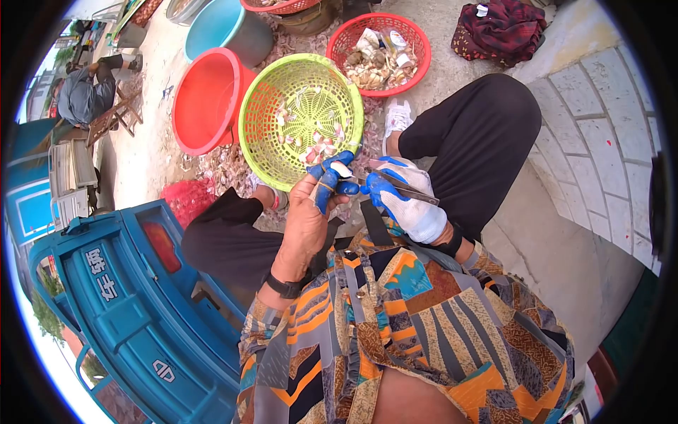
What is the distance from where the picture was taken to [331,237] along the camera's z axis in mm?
463

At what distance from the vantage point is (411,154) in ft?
1.701

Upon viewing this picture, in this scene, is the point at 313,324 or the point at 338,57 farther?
the point at 338,57

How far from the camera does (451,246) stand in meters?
0.286

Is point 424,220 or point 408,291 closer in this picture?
point 408,291

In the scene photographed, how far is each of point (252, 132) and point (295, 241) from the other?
0.412 m

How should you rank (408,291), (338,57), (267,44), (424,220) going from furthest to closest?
(267,44)
(338,57)
(424,220)
(408,291)

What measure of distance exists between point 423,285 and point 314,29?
3.207 ft

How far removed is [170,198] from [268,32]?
1.005m

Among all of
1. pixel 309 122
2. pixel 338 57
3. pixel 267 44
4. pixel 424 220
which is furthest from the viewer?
pixel 267 44

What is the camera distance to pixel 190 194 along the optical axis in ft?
3.044

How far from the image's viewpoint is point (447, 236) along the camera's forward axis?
0.287m

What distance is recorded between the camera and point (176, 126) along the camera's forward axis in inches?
25.02

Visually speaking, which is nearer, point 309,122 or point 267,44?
point 309,122

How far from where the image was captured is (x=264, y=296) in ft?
1.120

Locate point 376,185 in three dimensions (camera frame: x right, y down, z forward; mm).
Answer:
(48, -29, 262)

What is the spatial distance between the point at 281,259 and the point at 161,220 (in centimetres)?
65.0

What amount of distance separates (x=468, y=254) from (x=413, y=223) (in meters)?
0.111

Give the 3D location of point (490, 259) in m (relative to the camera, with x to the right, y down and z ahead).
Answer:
(0.257, 0.084, 0.290)

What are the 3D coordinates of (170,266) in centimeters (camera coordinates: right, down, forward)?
(-55.8, 19.4, 55.2)

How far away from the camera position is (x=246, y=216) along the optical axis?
2.140 ft

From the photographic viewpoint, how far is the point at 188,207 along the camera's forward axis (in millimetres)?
918

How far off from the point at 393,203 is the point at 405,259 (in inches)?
3.13
